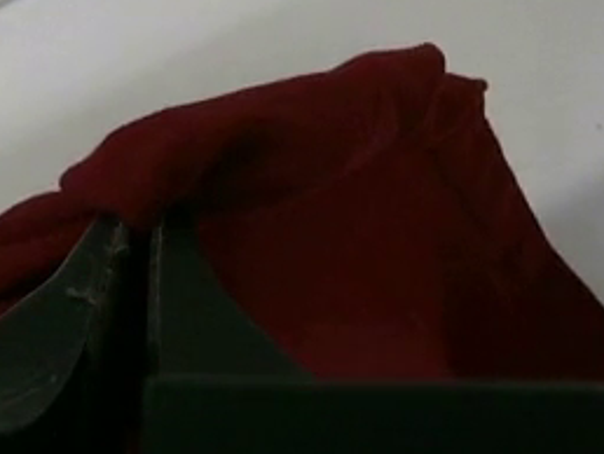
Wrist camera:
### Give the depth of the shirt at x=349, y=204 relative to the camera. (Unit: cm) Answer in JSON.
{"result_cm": 19.8}

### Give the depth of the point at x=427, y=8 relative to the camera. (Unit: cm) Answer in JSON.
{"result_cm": 45.4}

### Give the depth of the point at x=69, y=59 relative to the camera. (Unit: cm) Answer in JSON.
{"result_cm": 50.4}

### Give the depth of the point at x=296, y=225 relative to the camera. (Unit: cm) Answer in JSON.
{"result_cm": 18.8}

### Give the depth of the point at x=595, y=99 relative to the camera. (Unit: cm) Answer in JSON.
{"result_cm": 42.3}

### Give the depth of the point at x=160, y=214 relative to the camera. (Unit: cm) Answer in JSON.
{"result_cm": 13.7}

